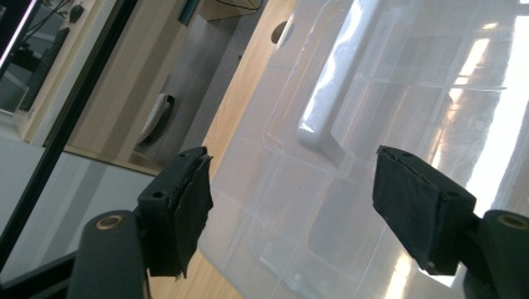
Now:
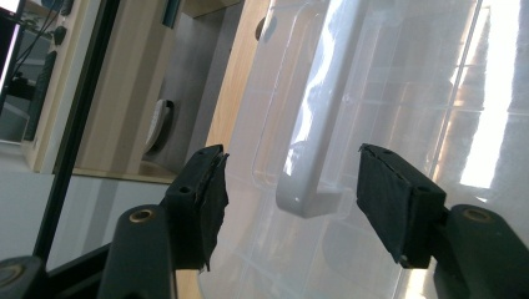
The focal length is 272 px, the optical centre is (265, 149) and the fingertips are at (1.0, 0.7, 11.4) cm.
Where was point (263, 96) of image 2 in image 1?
[283, 73]
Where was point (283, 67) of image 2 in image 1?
[303, 50]
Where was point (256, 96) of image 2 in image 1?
[276, 73]
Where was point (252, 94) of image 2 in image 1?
[272, 71]
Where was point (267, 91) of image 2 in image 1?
[287, 69]
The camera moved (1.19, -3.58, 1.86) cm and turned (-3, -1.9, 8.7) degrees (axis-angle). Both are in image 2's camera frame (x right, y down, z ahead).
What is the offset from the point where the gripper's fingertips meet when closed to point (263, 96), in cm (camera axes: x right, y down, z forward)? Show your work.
Same point in image 1: (283, 73)
Lens distortion: small
With the camera's turn undone = (283, 73) rotated by (3, 1.9, -8.7) degrees = (279, 55)
Disparity in y = 55 - 96 = -41 px
Pixels from centre = 55 - 149 = -94 px
Depth = (focal length * move down - pixels from centre * move ahead) / disparity = (272 * (-3.58) - (-94) * 1.86) / (-41) = (-973.76 - (-174.84)) / (-41) = -798.92 / (-41) = 19.5 cm
Right of the camera = (x - centre x) * depth / focal length = (263 - 265) * 19.5 / 272 = -0.1 cm
Down from the camera = (y - centre y) * depth / focal length = (96 - 149) * 19.5 / 272 = -3.8 cm
Offset = (right, down, depth) - fingertips = (-0.1, -3.8, 19.5) - (1.0, 0.7, 11.4) = (-1.1, -4.5, 8.1) cm
Between the fingers? no
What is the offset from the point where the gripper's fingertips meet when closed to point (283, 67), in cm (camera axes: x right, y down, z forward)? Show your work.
Same point in image 1: (303, 50)
Lens distortion: small
With the camera's turn undone = (303, 50) rotated by (3, 1.9, -8.7) degrees = (296, 28)
Disparity in y = 28 - 67 = -39 px
Pixels from centre = 28 - 149 = -121 px
Depth = (focal length * move down - pixels from centre * move ahead) / disparity = (272 * (-3.58) - (-121) * 1.86) / (-39) = (-973.76 - (-225.06)) / (-39) = -748.7 / (-39) = 19.2 cm
Right of the camera = (x - centre x) * depth / focal length = (283 - 265) * 19.2 / 272 = 1.3 cm
Down from the camera = (y - centre y) * depth / focal length = (67 - 149) * 19.2 / 272 = -5.8 cm
Offset = (right, down, depth) - fingertips = (1.3, -5.8, 19.2) - (1.0, 0.7, 11.4) = (0.3, -6.5, 7.8) cm
Between the fingers? no
